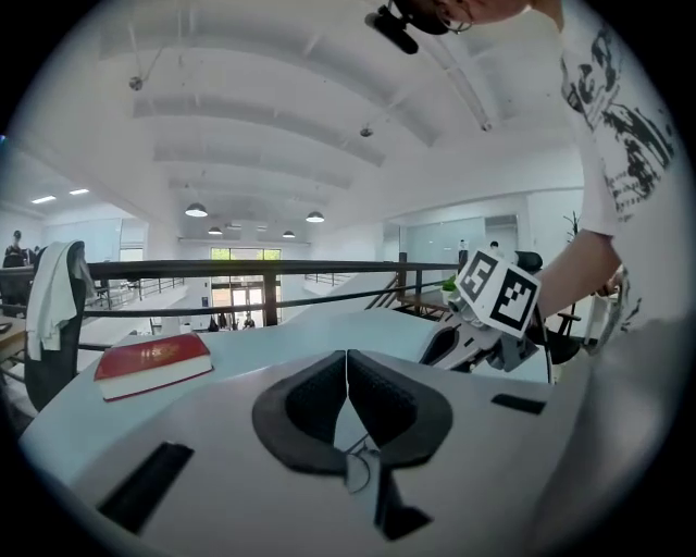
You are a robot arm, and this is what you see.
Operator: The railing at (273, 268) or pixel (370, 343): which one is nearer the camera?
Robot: It looks like pixel (370, 343) is nearer.
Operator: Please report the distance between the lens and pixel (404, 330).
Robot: 612 mm.
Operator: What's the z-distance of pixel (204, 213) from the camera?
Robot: That's 2845 mm.
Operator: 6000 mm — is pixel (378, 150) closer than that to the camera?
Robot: Yes
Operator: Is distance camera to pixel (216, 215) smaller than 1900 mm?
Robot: No
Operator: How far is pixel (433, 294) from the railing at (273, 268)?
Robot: I get 1393 mm.
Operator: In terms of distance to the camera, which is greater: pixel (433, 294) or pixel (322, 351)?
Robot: That's pixel (433, 294).
